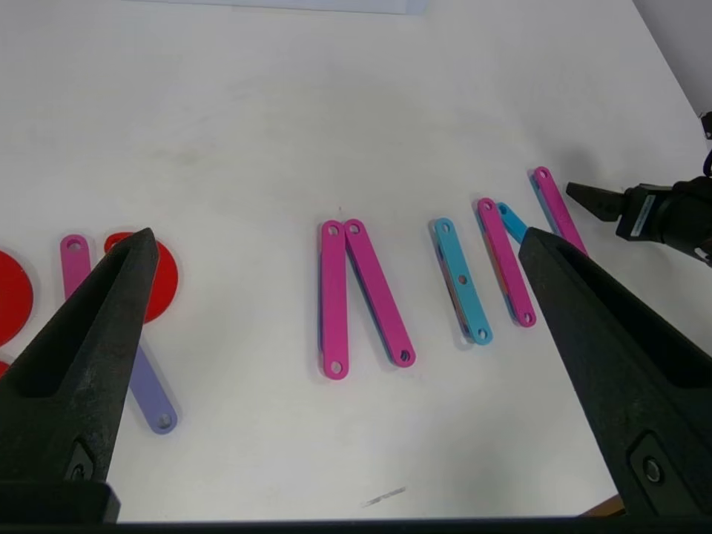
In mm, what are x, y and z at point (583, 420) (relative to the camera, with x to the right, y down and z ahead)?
(201, 137, 449)

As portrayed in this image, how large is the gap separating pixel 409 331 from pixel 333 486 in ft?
0.446

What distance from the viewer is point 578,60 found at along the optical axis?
64.5cm

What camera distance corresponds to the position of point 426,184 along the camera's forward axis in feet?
1.537

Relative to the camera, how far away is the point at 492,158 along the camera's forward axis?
0.518 m

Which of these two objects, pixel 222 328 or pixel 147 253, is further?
pixel 222 328

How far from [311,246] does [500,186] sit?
225mm

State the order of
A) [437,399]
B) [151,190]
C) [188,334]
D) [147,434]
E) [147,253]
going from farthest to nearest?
[437,399] → [151,190] → [188,334] → [147,434] → [147,253]

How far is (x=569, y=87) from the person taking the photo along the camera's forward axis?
617 millimetres

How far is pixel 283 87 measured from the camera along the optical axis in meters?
0.439

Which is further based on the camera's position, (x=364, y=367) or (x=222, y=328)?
(x=364, y=367)

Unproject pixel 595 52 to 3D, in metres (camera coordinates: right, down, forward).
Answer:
(0.318, -0.287, 0.668)

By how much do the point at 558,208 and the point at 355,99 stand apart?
0.786ft

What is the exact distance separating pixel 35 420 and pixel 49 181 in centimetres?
32.5

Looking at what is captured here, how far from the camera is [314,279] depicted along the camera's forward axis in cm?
38.7

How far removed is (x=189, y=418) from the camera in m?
0.314

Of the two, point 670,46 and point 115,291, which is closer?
point 115,291

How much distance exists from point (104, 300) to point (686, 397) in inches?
3.97

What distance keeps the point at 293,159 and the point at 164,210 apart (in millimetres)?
123

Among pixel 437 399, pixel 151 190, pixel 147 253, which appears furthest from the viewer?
pixel 437 399

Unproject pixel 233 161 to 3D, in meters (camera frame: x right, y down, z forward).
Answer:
(-0.103, -0.089, 0.392)

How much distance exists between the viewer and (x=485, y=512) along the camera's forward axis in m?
0.382

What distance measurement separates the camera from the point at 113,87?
14.53 inches
